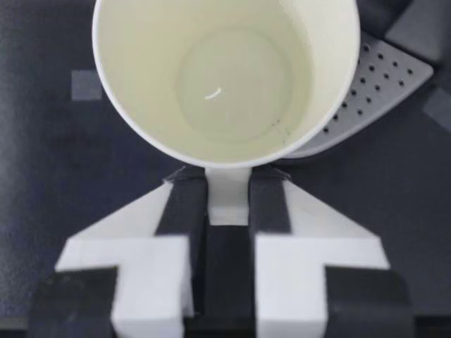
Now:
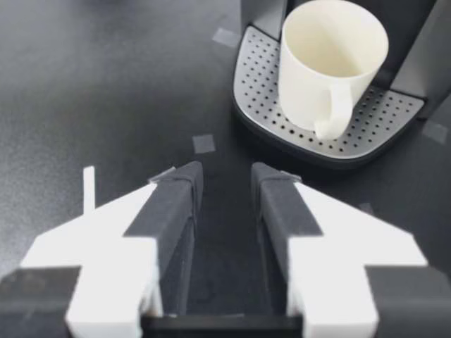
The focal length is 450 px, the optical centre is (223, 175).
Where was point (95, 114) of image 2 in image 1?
out of view
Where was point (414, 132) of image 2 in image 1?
[409, 105]
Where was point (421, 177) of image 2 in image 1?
[398, 183]
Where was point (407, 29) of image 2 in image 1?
out of view
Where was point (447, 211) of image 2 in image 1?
[420, 240]
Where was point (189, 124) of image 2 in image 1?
[67, 49]
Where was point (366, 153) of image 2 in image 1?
[314, 151]
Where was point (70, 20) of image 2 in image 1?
out of view
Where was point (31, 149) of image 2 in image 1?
out of view
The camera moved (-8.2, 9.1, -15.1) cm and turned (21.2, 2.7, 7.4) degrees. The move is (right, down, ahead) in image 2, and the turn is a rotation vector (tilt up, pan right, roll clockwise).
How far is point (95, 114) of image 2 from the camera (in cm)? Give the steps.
In image 1: out of view, so can't triangulate
Depth ≈ 44.2 cm
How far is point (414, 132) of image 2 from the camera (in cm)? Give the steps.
In image 1: (409, 105)
Lens distortion: small
With the camera's turn undone = (409, 105) rotated by (-21.2, -2.7, -7.4) degrees = (385, 251)
Shift in y = 251 - 132 = 119 px
Pixels from centre = 251 - 175 = 76 px
Depth = (focal length · move down - pixels from centre · move ahead) / shift = (450 · 9.1 - 76 · (-15.1)) / 119 = (4095 - (-1147.6)) / 119 = 5242.6 / 119 = 44.1 cm
